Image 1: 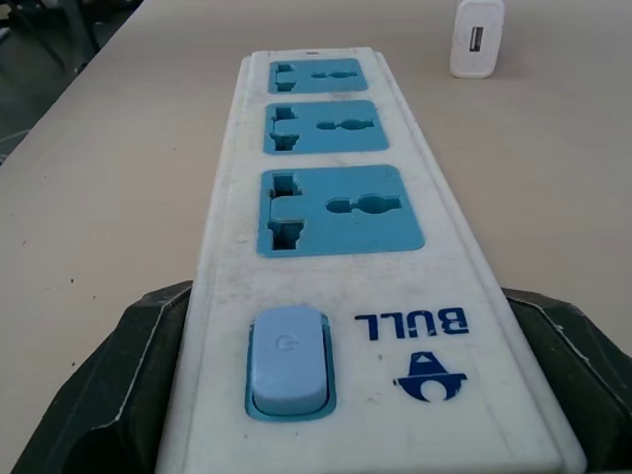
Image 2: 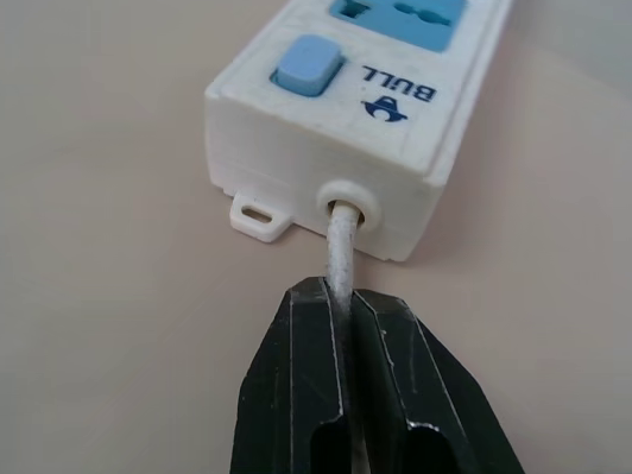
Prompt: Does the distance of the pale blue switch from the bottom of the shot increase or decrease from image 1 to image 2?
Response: Increase.

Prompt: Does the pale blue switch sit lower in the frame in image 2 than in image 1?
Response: No.

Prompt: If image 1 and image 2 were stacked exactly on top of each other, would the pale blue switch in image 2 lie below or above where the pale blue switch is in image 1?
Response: Above.

